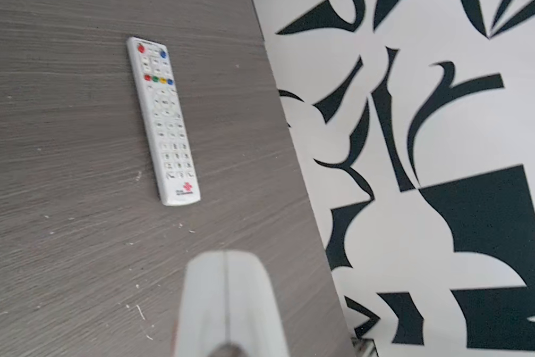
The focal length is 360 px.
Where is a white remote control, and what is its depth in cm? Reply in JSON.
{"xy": [150, 58], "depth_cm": 41.2}
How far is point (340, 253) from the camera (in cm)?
70.5
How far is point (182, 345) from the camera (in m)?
0.071
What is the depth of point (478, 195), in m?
0.532
